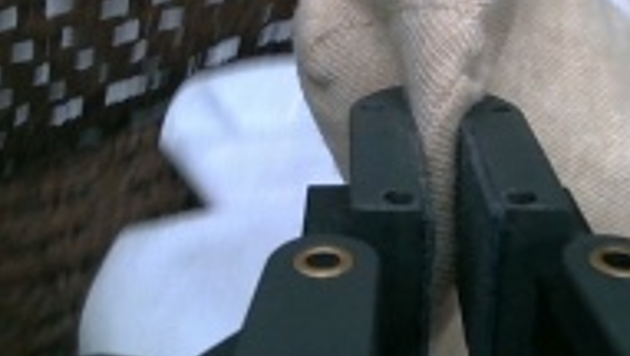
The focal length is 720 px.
| depth to the beige cloth at (450, 11) | 9.6 centimeters |
| distance the beige cloth at (450, 11) to the white cloth at (232, 143) | 11.3 centimeters |
| the white cloth at (232, 143) distance to camera | 20.0 centimeters |
| the point at (423, 47) distance from lens | 9.7 centimeters |
| the point at (57, 258) z-depth | 20.6 centimeters |
| the point at (212, 179) depth from viewpoint | 19.3 centimeters |
